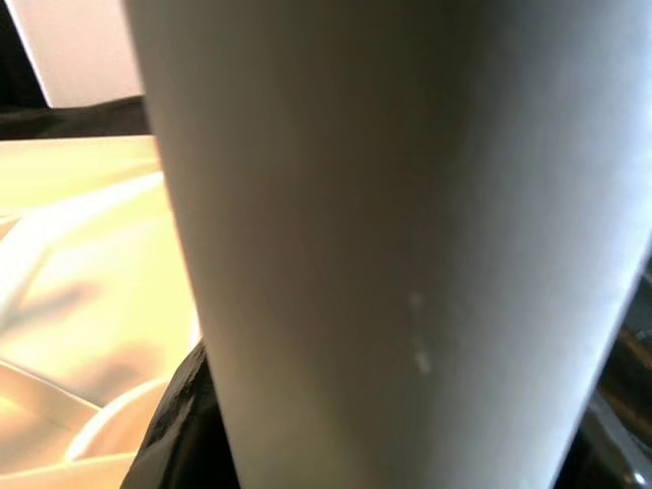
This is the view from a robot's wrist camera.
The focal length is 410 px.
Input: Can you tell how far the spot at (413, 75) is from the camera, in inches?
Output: 1.7in from the camera.
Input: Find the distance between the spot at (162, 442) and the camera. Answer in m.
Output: Approximately 0.060m.
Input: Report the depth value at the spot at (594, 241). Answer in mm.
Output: It's about 52mm away.
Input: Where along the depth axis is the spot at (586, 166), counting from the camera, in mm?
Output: The depth is 47mm.
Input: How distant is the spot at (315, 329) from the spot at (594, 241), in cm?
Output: Best guess: 3.7cm.
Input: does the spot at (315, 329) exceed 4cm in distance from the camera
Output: Yep
